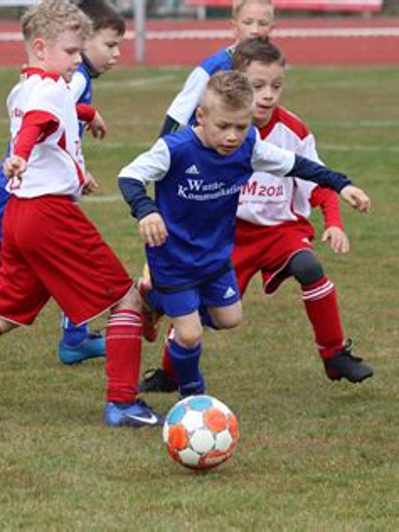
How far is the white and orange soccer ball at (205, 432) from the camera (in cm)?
1122.7
